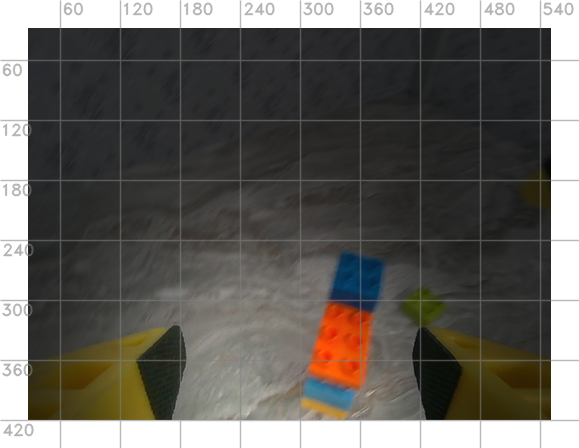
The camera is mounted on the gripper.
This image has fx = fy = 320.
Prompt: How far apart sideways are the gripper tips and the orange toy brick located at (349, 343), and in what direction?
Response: right 32 millimeters

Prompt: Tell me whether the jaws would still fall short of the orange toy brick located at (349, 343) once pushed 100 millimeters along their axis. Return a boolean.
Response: false

